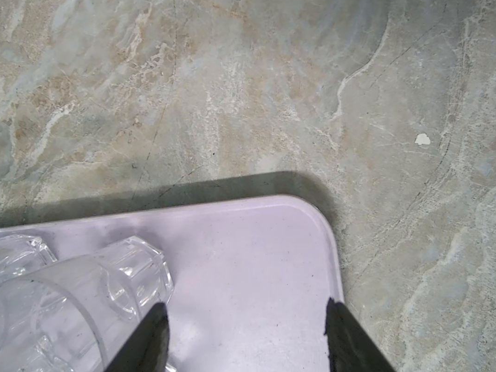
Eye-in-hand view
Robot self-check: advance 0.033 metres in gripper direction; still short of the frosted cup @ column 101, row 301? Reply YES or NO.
YES
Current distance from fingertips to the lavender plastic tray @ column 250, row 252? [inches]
About 5.2 inches.
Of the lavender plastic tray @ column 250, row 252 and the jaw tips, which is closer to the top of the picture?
The lavender plastic tray @ column 250, row 252 is closer to the top edge than the jaw tips.
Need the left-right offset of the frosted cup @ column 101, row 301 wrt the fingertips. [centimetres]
Looks like 7.3 centimetres to the left.
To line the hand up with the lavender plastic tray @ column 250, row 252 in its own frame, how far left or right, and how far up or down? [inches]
It's 0.2 inches to the right and 3.1 inches down.
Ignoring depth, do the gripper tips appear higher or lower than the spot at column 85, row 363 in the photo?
The gripper tips are higher in the photo.
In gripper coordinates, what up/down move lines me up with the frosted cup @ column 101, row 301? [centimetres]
The gripper's vertical error to the frosted cup @ column 101, row 301, expressed in its own frame, is 5.5 centimetres down.
